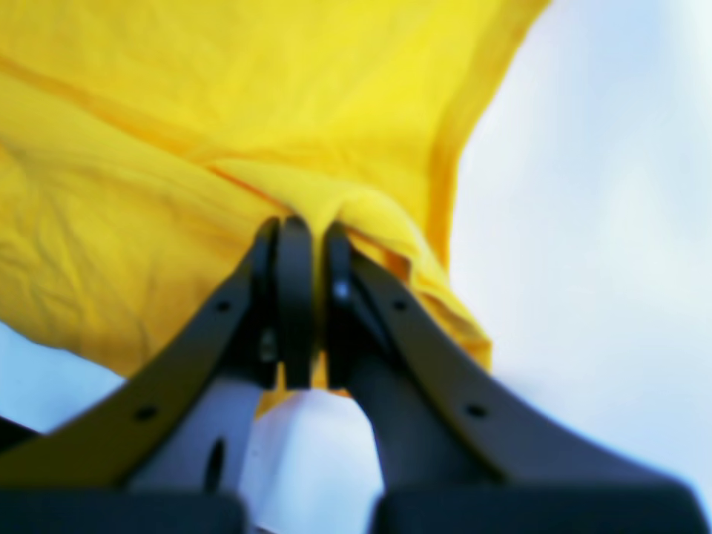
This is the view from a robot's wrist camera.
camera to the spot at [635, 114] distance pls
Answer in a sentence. That's 0.142 m.
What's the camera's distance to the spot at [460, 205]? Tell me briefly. About 0.158 m.
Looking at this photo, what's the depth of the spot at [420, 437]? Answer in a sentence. It's roughly 0.067 m from the lens.
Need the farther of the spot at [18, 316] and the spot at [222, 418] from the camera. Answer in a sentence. That's the spot at [18, 316].
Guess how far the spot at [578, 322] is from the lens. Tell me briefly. 0.151 m, roughly.
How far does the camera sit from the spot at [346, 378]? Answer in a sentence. The depth is 0.100 m.
